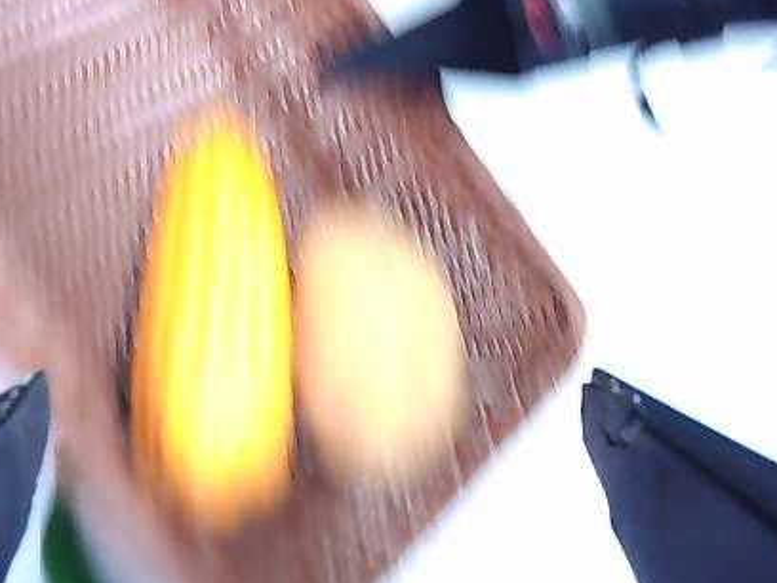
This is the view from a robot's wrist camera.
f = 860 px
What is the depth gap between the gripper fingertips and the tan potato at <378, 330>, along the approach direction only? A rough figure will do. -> Roughly 6 inches
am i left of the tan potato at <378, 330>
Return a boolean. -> True
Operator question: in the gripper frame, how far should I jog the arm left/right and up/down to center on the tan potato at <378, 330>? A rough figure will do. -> 1 inch to the right, then 3 inches down
